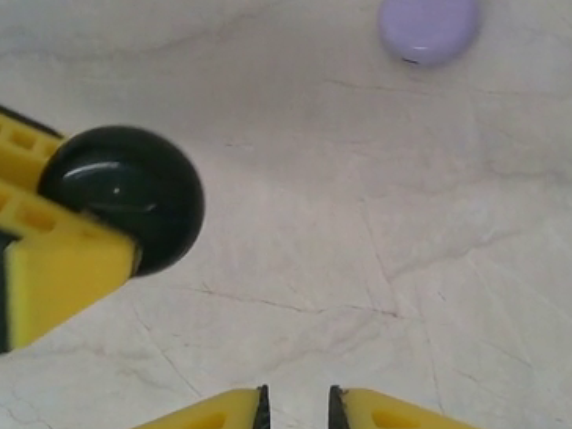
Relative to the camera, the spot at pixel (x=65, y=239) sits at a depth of 16.2 cm.
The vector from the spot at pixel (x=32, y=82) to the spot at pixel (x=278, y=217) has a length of 20.1 cm.
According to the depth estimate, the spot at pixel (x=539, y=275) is 27.4 cm from the camera.
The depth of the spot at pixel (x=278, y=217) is 32.0 cm.
